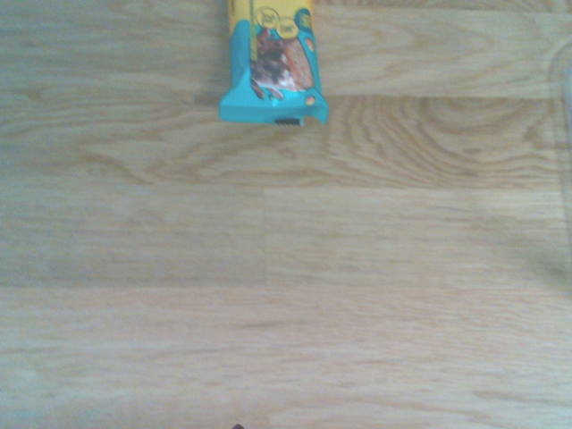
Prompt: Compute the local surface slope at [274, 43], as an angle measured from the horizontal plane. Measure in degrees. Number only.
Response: 1

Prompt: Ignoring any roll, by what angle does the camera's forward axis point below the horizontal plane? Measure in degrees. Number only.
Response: 81

